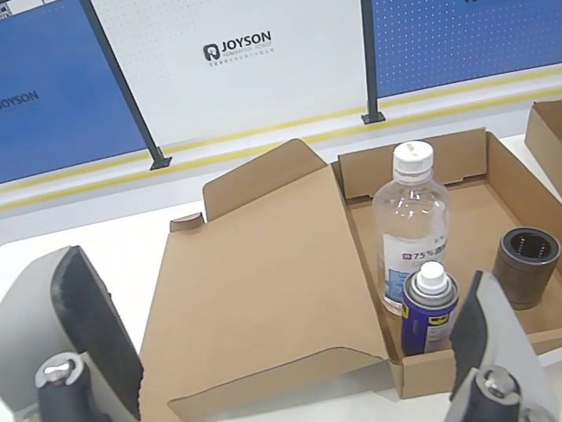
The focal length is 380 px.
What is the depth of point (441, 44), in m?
2.17
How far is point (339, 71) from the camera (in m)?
2.27
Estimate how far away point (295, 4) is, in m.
2.02
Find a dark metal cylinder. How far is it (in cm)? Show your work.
Pixel: (527, 266)
Endpoints: (496, 256), (549, 278)
Span in pixels = sqrt((549 - 496)^2 + (278 - 256)^2) = 57 px
Actual span ≈ 5.0 cm
Depth = focal length * actual span / span in pixels = 380 * 5.0 / 57 = 33.3 cm
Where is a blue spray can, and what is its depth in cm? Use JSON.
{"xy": [427, 311], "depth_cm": 29.8}
